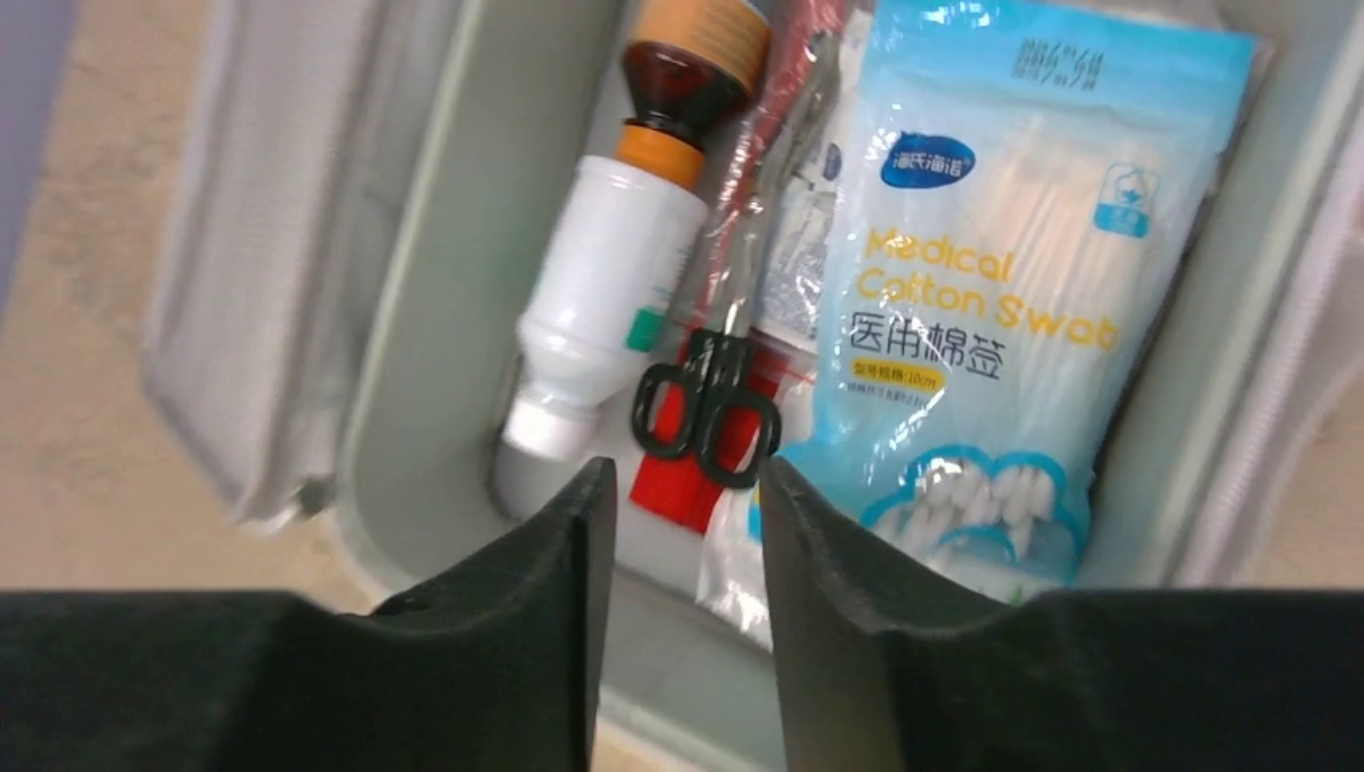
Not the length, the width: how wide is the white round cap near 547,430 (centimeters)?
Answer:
approximately 1.9 centimeters
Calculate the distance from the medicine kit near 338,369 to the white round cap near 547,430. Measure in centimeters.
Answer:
approximately 6.6 centimeters
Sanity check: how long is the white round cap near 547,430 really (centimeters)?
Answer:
approximately 2.9 centimeters
